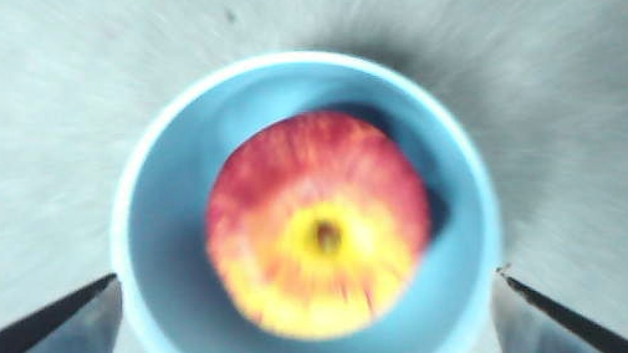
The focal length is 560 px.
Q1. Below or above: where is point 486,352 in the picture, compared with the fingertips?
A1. below

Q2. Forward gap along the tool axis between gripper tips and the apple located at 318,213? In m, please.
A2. 0.034

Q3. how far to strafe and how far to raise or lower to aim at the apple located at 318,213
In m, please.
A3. right 0.002 / up 0.004

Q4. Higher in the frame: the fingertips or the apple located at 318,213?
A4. the apple located at 318,213

